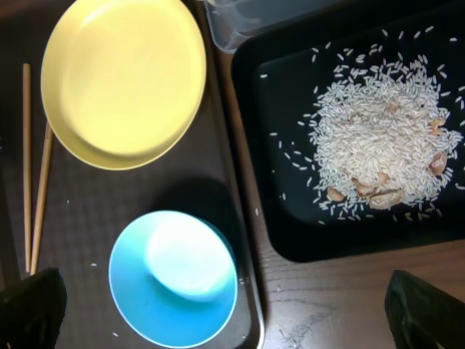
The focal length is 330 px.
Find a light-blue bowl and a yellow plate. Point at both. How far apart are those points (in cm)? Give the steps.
Light-blue bowl: at (178, 319), depth ≈ 30.9 cm
Yellow plate: at (125, 63), depth ≈ 33.6 cm
Offset across the image ≈ 26.0 cm
Depth offset = 33.6 - 30.9 = 2.7 cm
Total distance = √(offset across the image² + depth offset²) = √(26.0² + 2.7²) = 26.1 cm
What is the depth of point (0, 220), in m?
0.389
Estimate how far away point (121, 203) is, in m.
0.344
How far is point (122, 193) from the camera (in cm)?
34.4
